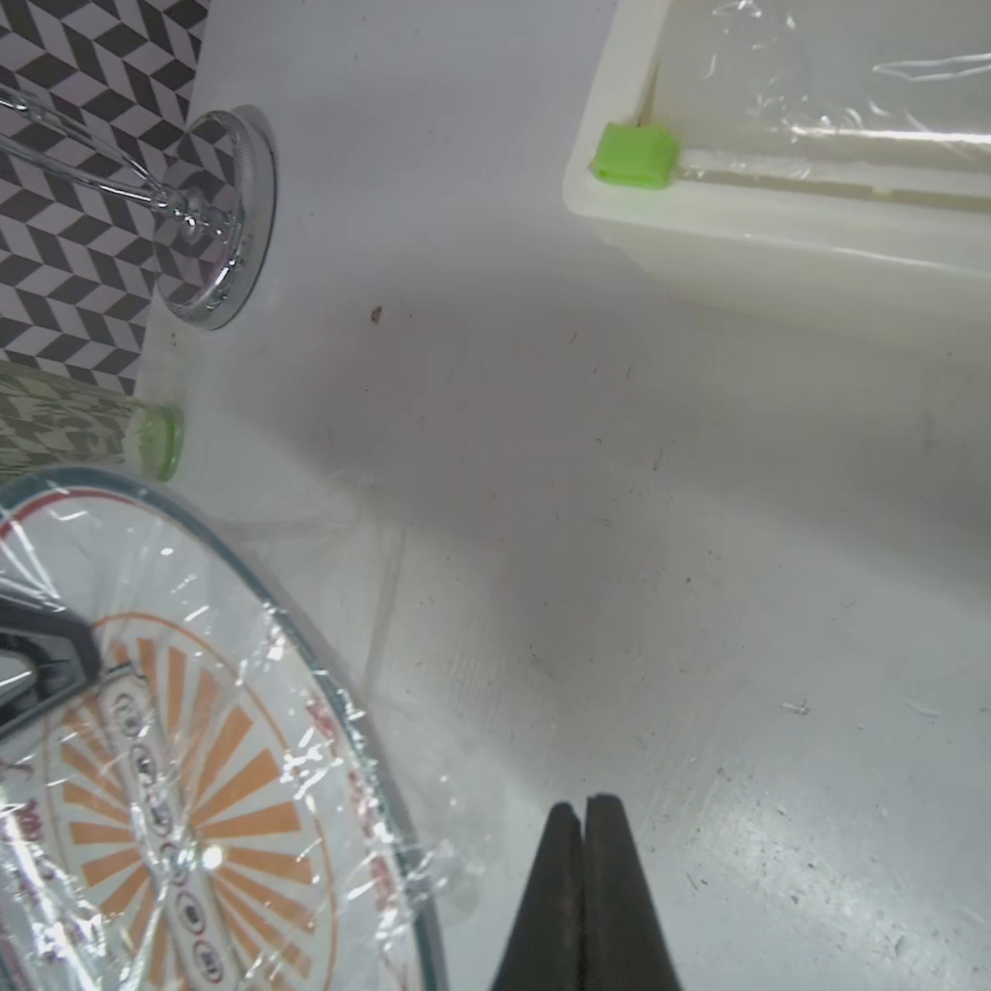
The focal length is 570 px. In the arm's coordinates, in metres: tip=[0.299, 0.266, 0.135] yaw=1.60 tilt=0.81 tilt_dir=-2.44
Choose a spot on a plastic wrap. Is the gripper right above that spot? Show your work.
Plastic wrap: pixel (241, 646)
Where the gripper would land: (737, 699)
Gap right in the image ≈ -0.077 m
Gap up in the image ≈ 0.023 m
Image right, in the arm's axes = (cos(yaw), sin(yaw)) = (cos(1.60), sin(1.60)) = (-0.029, 1.000)
Image up, in the arm's axes = (-sin(yaw), cos(yaw)) = (-1.000, -0.029)
Move = gap right * image right + gap up * image up = -0.077 * (-0.029, 1.000) + 0.023 * (-1.000, -0.029) = (-0.021, -0.078) m
New position = tip + move = (0.299, 0.266) + (-0.021, -0.078) = (0.278, 0.188) m
Distance to move = sqrt((-0.021)^2 + (-0.078)^2) = 0.081 m
Lined up (within 0.02 m)? 0.081 >= 0.02, so no
